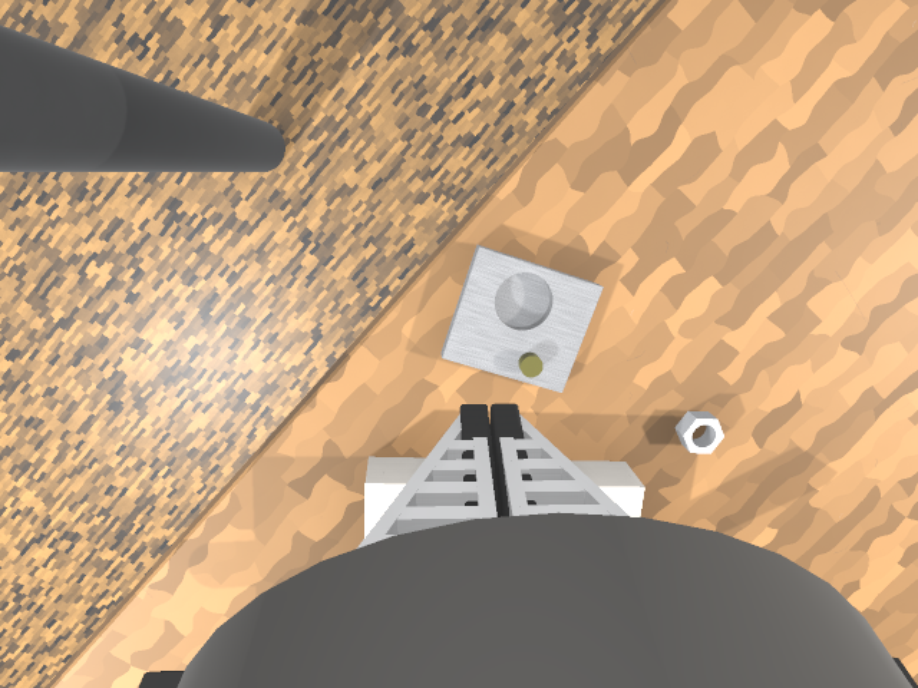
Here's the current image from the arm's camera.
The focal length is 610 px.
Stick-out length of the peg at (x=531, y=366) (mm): 8
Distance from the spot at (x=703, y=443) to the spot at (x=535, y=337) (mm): 145
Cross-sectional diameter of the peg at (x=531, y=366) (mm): 14
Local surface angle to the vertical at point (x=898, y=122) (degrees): 90
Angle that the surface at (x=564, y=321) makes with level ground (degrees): 0
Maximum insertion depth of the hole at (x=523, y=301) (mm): 9
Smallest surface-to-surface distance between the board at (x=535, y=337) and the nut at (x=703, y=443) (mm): 91
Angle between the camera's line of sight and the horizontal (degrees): 73
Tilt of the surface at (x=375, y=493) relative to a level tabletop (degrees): 0
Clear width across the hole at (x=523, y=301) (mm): 37
